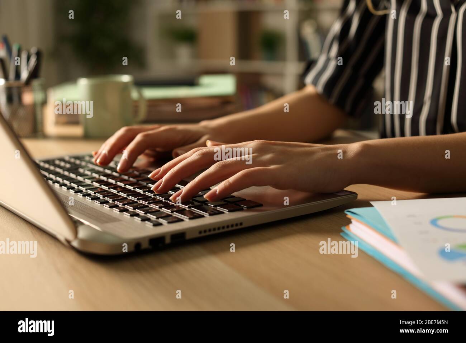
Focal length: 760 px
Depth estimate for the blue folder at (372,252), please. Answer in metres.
0.596 m
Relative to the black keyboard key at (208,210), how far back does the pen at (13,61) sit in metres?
0.527 m
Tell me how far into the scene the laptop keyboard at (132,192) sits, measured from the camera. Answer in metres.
0.709 m
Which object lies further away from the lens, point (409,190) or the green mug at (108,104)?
The green mug at (108,104)
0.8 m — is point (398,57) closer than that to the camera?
No
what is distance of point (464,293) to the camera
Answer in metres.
0.508 m
